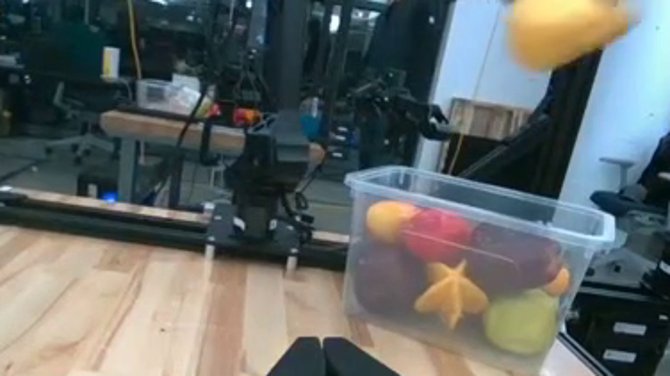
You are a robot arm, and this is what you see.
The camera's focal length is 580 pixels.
Planning a pinch grasp: is the bin seen at (471, 250) narrower than the 0.5m finger gap? Format: JSON
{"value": true}
Depth of the bin seen at (471, 250) from the viewer in m? Format: JSON
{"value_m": 0.551}
